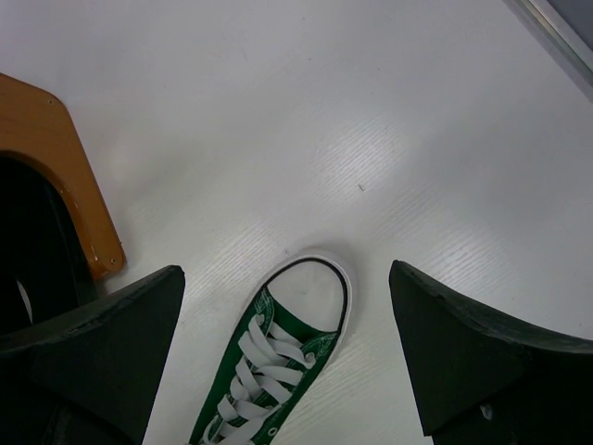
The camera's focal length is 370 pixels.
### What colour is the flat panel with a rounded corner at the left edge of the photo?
The panel is orange-brown.

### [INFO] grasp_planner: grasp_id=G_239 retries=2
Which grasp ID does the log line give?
The log line gives the grasp ID as G_239.

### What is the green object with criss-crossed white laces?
A canvas sneaker

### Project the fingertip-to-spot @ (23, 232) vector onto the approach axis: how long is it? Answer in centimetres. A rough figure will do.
11 cm

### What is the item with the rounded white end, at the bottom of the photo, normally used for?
Wearing on a foot

